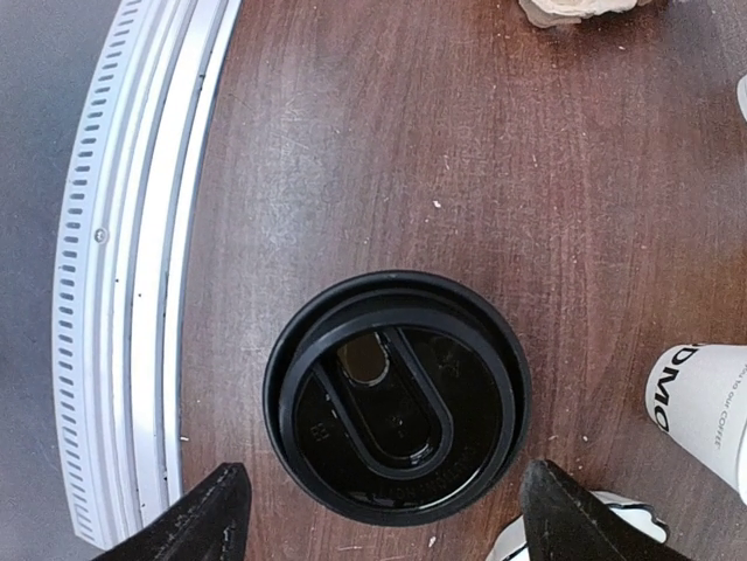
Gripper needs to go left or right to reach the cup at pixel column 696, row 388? Right
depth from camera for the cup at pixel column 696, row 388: About 16.7cm
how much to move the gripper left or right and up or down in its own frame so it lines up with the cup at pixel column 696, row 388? Right: 17.6cm, down: 3.7cm
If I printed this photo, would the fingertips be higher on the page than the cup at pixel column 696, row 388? No
